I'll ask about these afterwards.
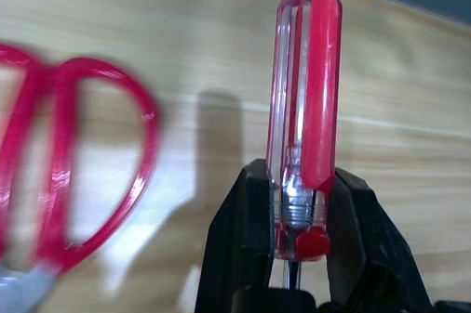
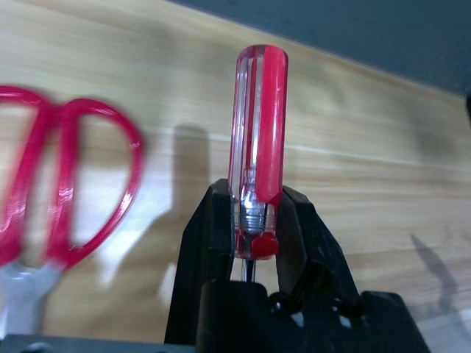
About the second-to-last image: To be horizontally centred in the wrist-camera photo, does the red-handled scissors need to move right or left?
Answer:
right
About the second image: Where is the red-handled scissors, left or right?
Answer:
left
